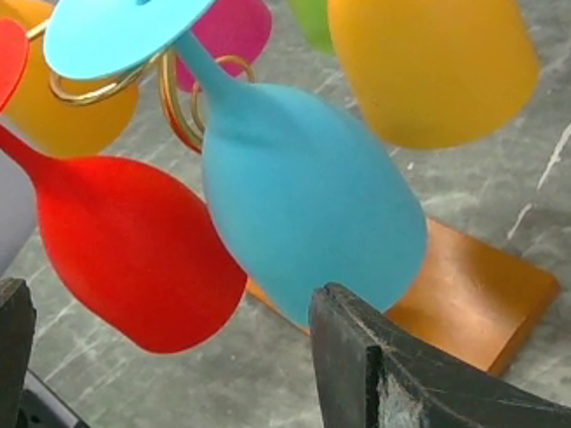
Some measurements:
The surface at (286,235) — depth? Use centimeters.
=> 26.3
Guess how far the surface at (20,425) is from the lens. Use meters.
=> 0.500
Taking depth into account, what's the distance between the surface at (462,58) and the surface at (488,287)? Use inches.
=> 8.2
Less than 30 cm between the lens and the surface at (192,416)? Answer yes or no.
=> No
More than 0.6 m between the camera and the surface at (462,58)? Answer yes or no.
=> No
